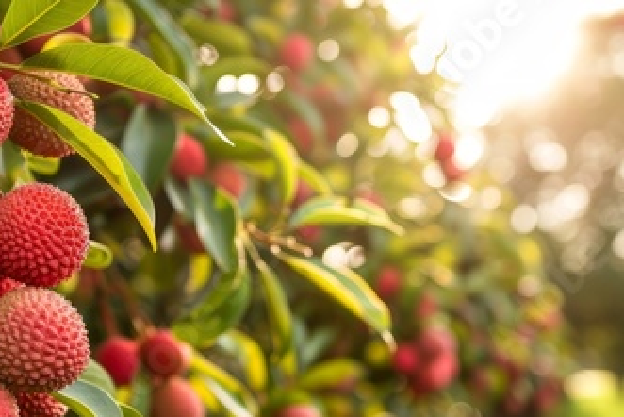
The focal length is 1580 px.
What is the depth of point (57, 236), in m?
0.477
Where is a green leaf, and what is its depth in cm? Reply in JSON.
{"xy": [121, 72], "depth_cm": 50.0}
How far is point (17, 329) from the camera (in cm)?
46.0
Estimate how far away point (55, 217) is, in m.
0.479
